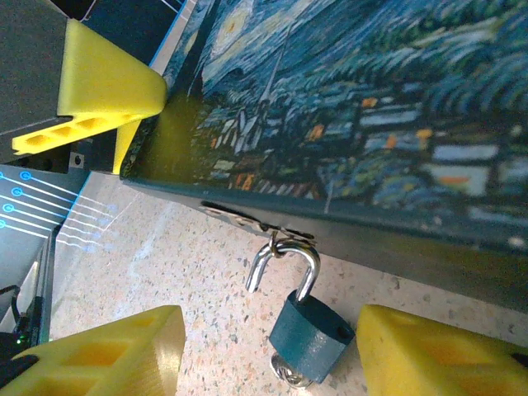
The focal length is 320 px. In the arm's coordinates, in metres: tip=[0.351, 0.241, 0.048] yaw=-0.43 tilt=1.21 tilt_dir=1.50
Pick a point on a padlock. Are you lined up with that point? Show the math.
Padlock: pixel (310, 327)
Spot straight below the gripper: (312, 332)
Gap right in the image ≈ 0.000 m
Gap up in the image ≈ 0.001 m
Image right, in the arm's axes = (cos(yaw), sin(yaw)) = (cos(-0.43), sin(-0.43)) = (0.909, -0.417)
Image up, in the arm's axes = (-sin(yaw), cos(yaw)) = (0.417, 0.909)
Move = gap right × image right + gap up × image up = 0.000 × (0.909, -0.417) + 0.001 × (0.417, 0.909) = (0.000, 0.001) m
Goal = tip + move = (0.351, 0.241) + (0.000, 0.001) = (0.351, 0.242) m
Distance to move = √(0.000² + 0.001²) = 0.001 m
Lined up (within 0.02 m)? 0.001 < 0.02, so yes
